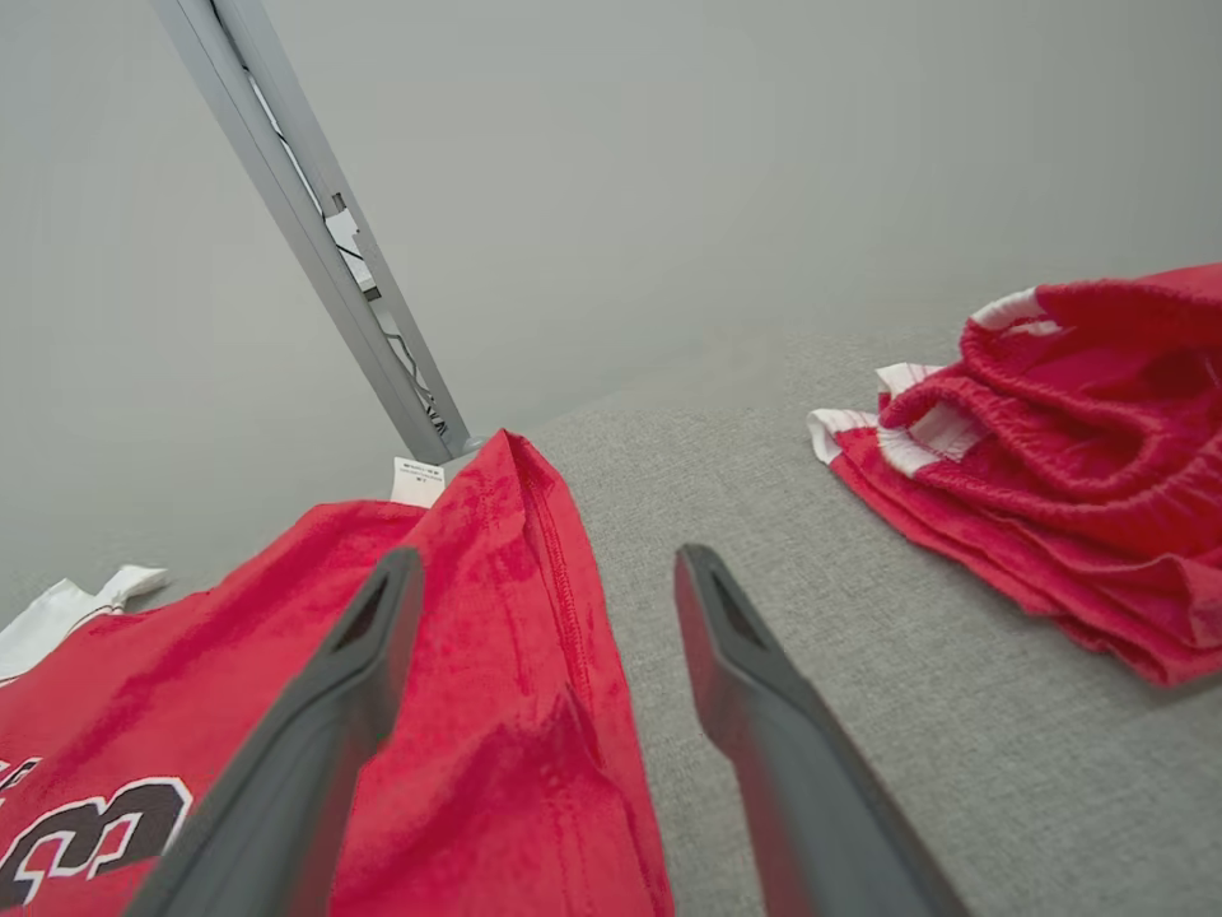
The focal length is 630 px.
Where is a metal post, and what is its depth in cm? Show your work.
Pixel: (325, 241)
Opposite edges: (286, 239), (358, 201)
Apparent size = √((358 − 286)² + (239 − 201)²) = 81 px
Actual size ≈ 7.1 cm
Distance = focal length × actual size / apparent size = 630 × 7.1 / 81 = 55.2 cm
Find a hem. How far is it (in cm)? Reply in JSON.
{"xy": [540, 613], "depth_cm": 21.5}
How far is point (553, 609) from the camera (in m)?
0.215
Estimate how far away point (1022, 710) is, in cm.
14.2
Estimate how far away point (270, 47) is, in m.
0.472
